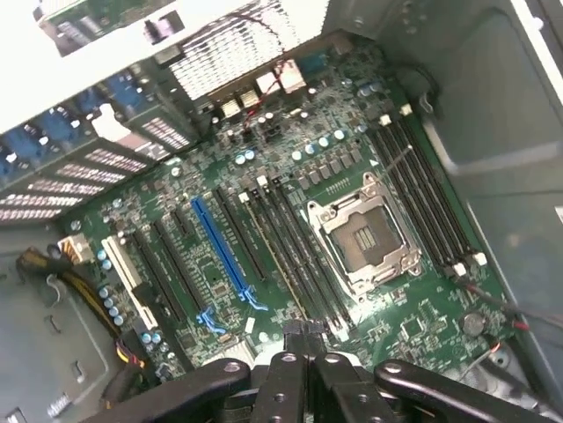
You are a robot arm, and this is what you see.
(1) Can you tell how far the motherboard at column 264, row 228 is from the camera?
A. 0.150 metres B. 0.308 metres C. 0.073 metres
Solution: B
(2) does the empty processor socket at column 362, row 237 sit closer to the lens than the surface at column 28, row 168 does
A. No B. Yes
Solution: A
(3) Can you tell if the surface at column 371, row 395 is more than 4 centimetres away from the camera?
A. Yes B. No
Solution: A
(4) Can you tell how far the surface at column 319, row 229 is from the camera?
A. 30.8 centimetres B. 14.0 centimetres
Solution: A
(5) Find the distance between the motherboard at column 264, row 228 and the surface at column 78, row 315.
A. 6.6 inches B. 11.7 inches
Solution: A
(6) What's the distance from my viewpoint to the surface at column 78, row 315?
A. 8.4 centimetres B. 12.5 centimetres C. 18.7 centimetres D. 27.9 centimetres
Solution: D
